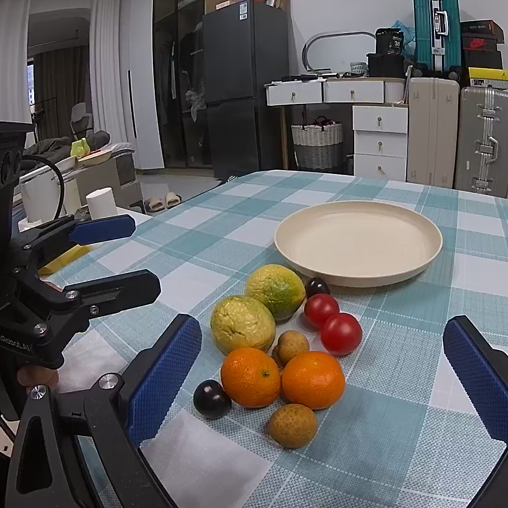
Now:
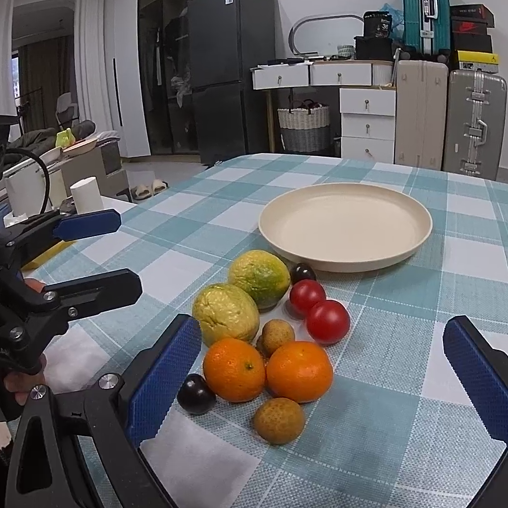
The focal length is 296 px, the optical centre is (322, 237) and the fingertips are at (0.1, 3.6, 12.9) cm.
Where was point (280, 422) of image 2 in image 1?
[294, 426]
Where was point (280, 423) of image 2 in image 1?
[294, 428]
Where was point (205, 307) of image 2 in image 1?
[224, 317]
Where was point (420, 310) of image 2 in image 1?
[430, 324]
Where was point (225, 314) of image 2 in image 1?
[244, 324]
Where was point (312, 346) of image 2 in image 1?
[325, 356]
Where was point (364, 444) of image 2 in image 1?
[372, 450]
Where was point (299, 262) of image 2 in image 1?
[313, 277]
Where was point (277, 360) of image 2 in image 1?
[292, 368]
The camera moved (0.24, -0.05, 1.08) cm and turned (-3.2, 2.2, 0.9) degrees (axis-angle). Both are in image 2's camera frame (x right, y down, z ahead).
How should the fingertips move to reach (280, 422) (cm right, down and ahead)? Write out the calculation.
Same point in image 1: (294, 426)
Lens distortion: too large to triangulate
Estimated depth ≈ 12.9 cm
Right of the camera ≈ -2.2 cm
Down from the camera ≈ 9.5 cm
Offset = (right, down, depth) - fingertips = (-2.2, 9.5, 12.9) - (0.1, 3.6, 12.9) = (-2.3, 5.9, 0.0) cm
Is that point where the fingertips would close? no
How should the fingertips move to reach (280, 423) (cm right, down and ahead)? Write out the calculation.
Same point in image 1: (294, 428)
Lens distortion: too large to triangulate
Estimated depth ≈ 12.9 cm
Right of the camera ≈ -2.1 cm
Down from the camera ≈ 9.6 cm
Offset = (right, down, depth) - fingertips = (-2.1, 9.6, 12.9) - (0.1, 3.6, 12.9) = (-2.2, 6.0, 0.0) cm
Is that point where the fingertips would close? no
